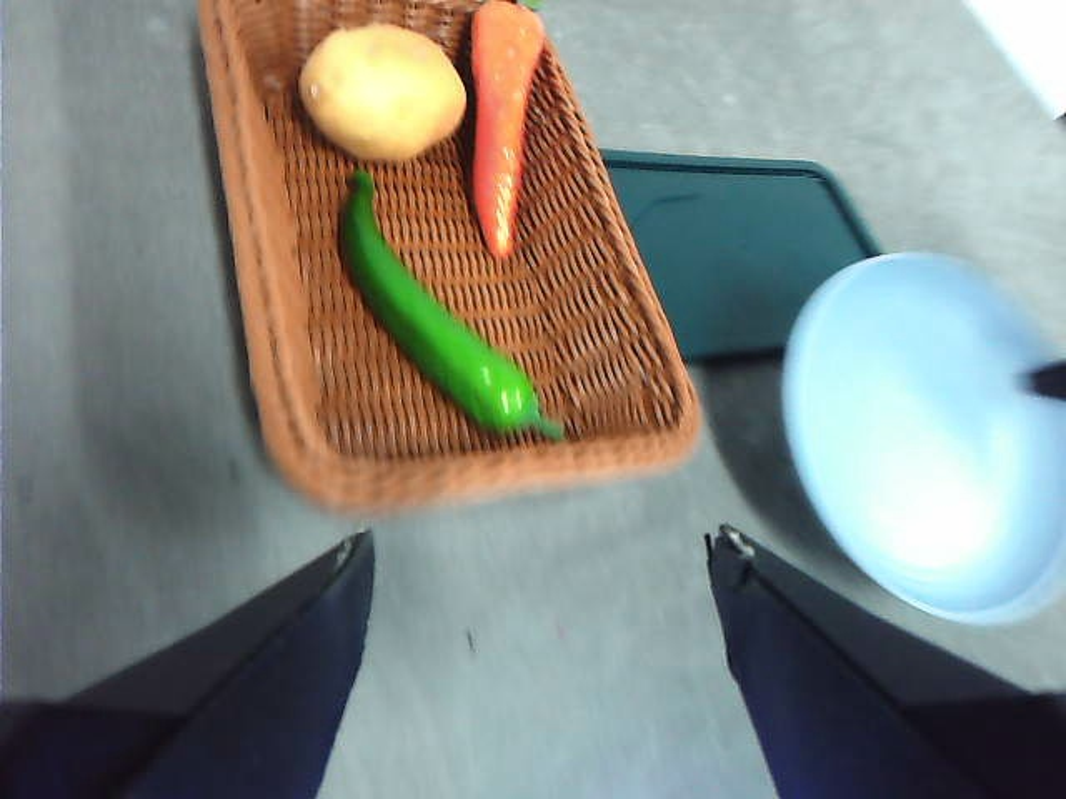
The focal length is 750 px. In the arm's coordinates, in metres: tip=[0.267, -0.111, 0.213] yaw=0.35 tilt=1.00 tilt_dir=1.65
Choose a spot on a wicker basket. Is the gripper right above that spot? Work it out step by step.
Wicker basket: pixel (252, 248)
Going straight down, the gripper lands at: (345, 746)
Gap right in the image ≈ -0.073 m
Gap up in the image ≈ 0.174 m
Image right, in the arm's axes = (cos(yaw), sin(yaw)) = (cos(0.35), sin(0.35)) = (0.939, 0.343)
Image up, in the arm's axes = (-sin(yaw), cos(yaw)) = (-0.343, 0.939)
Move = gap right × image right + gap up × image up = -0.073 × (0.939, 0.343) + 0.174 × (-0.343, 0.939) = (-0.128, 0.138) m
Goal = tip + move = (0.267, -0.111) + (-0.128, 0.138) = (0.139, 0.027) m
Length of the move = √((-0.128)² + 0.138²) = 0.188 m
Lined up (within 0.02 m)? 0.188 ≥ 0.02, so no
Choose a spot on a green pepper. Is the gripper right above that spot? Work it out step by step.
Green pepper: pixel (435, 317)
Going straight down, the gripper lands at: (345, 746)
Gap right in the image ≈ 0.009 m
Gap up in the image ≈ 0.178 m
Image right, in the arm's axes = (cos(yaw), sin(yaw)) = (cos(0.35), sin(0.35)) = (0.939, 0.343)
Image up, in the arm's axes = (-sin(yaw), cos(yaw)) = (-0.343, 0.939)
Move = gap right × image right + gap up × image up = 0.009 × (0.939, 0.343) + 0.178 × (-0.343, 0.939) = (-0.053, 0.170) m
Goal = tip + move = (0.267, -0.111) + (-0.053, 0.170) = (0.214, 0.059) m
Length of the move = √((-0.053)² + 0.170²) = 0.178 m
Lined up (within 0.02 m)? 0.178 ≥ 0.02, so no
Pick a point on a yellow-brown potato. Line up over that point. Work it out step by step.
Yellow-brown potato: pixel (383, 92)
Going straight down, the gripper lands at: (345, 746)
Gap right in the image ≈ -0.034 m (measured in the arm's xy plane; from this camera angle, the point appears right of the landing spot)
Gap up in the image ≈ 0.280 m
Image right, in the arm's axes = (cos(yaw), sin(yaw)) = (cos(0.35), sin(0.35)) = (0.939, 0.343)
Image up, in the arm's axes = (-sin(yaw), cos(yaw)) = (-0.343, 0.939)
Move = gap right × image right + gap up × image up = -0.034 × (0.939, 0.343) + 0.280 × (-0.343, 0.939) = (-0.128, 0.251) m
Goal = tip + move = (0.267, -0.111) + (-0.128, 0.251) = (0.139, 0.140) m
Length of the move = √((-0.128)² + 0.251²) = 0.282 m
Lined up to begin with (within 0.02 m)? 0.282 ≥ 0.02, so no
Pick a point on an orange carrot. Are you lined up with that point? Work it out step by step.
Orange carrot: pixel (505, 117)
Going straight down, the gripper lands at: (345, 746)
Gap right in the image ≈ 0.031 m
Gap up in the image ≈ 0.303 m
Image right, in the arm's axes = (cos(yaw), sin(yaw)) = (cos(0.35), sin(0.35)) = (0.939, 0.343)
Image up, in the arm's axes = (-sin(yaw), cos(yaw)) = (-0.343, 0.939)
Move = gap right × image right + gap up × image up = 0.031 × (0.939, 0.343) + 0.303 × (-0.343, 0.939) = (-0.075, 0.295) m
Goal = tip + move = (0.267, -0.111) + (-0.075, 0.295) = (0.192, 0.184) m
Length of the move = √((-0.075)² + 0.295²) = 0.304 m
Lined up (within 0.02 m)? 0.304 ≥ 0.02, so no
